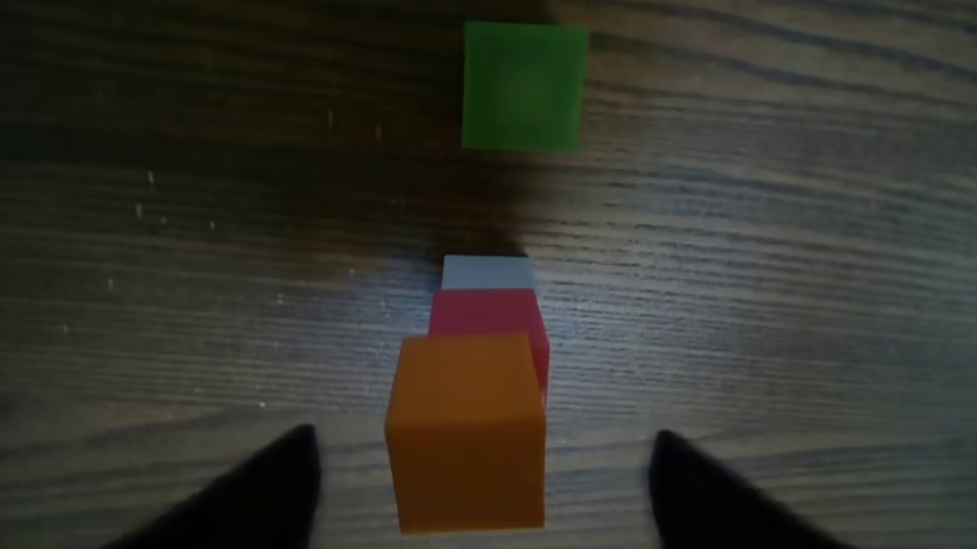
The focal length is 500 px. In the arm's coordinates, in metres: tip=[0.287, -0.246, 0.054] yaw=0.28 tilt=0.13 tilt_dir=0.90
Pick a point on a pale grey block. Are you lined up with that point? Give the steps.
Pale grey block: pixel (473, 272)
Where the gripper would land: (478, 458)
Error right in the picture ≈ 0.001 m
Error up in the picture ≈ 0.017 m
Picture right, in the arm's axes = (cos(yaw), sin(yaw)) = (cos(0.28), sin(0.28)) = (0.961, 0.276)
Picture up, in the arm's axes = (-sin(yaw), cos(yaw)) = (-0.276, 0.961)
Move = error right × picture right + error up × picture up = 0.001 × (0.961, 0.276) + 0.017 × (-0.276, 0.961) = (-0.004, 0.017) m
Goal = tip + move = (0.287, -0.246) + (-0.004, 0.017) = (0.283, -0.229) m
Length of the move = √((-0.004)² + 0.017²) = 0.017 m
Lined up (within 0.02 m)? 0.017 < 0.02, so yes
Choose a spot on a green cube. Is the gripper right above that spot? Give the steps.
Green cube: pixel (524, 58)
Where the gripper would land: (478, 458)
Error right in the picture ≈ 0.012 m
Error up in the picture ≈ 0.073 m
Picture right, in the arm's axes = (cos(yaw), sin(yaw)) = (cos(0.28), sin(0.28)) = (0.961, 0.276)
Picture up, in the arm's axes = (-sin(yaw), cos(yaw)) = (-0.276, 0.961)
Move = error right × picture right + error up × picture up = 0.012 × (0.961, 0.276) + 0.073 × (-0.276, 0.961) = (-0.009, 0.073) m
Goal = tip + move = (0.287, -0.246) + (-0.009, 0.073) = (0.278, -0.173) m
Length of the move = √((-0.009)² + 0.073²) = 0.074 m
Lined up (within 0.02 m)? 0.074 ≥ 0.02, so no
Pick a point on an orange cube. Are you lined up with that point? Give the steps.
Orange cube: pixel (466, 420)
Where the gripper would land: (478, 458)
Error right in the picture ≈ -0.003 m
Error up in the picture ≈ 0.020 m
Picture right, in the arm's axes = (cos(yaw), sin(yaw)) = (cos(0.28), sin(0.28)) = (0.961, 0.276)
Picture up, in the arm's axes = (-sin(yaw), cos(yaw)) = (-0.276, 0.961)
Move = error right × picture right + error up × picture up = -0.003 × (0.961, 0.276) + 0.020 × (-0.276, 0.961) = (-0.008, 0.018) m
Goal = tip + move = (0.287, -0.246) + (-0.008, 0.018) = (0.279, -0.228) m
Length of the move = √((-0.008)² + 0.018²) = 0.01970 m
Lined up (within 0.02 m)? 0.01970 < 0.02, so yes
